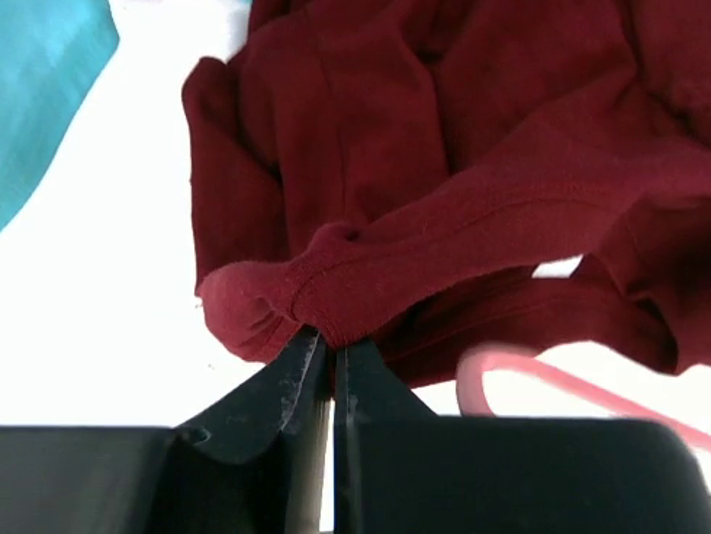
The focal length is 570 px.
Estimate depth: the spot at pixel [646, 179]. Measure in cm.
17.5 centimeters
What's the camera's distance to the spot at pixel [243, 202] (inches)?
9.4 inches
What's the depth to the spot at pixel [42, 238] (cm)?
36.8 centimeters
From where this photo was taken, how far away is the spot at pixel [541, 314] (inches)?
8.2 inches
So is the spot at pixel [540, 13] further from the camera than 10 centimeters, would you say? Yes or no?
yes
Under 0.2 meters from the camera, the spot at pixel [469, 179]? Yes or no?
yes
